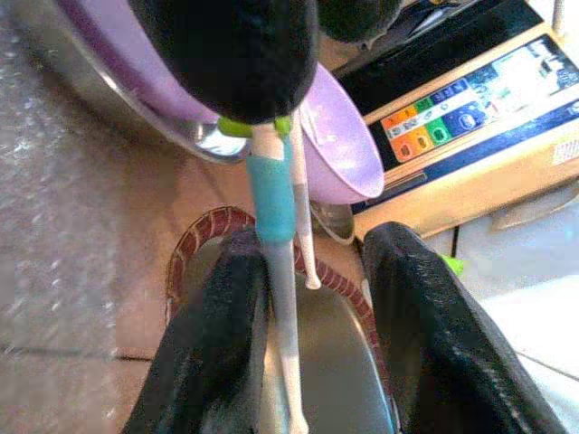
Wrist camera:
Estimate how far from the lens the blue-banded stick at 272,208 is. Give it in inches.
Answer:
around 2.7 inches
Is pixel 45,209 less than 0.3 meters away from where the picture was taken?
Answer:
yep
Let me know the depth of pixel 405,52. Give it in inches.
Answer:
around 18.1 inches
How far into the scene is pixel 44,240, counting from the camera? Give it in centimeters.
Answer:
around 11.8 centimeters
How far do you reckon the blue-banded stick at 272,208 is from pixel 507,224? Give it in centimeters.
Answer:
around 50.4 centimeters
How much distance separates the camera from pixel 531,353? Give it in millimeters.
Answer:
around 420 millimeters
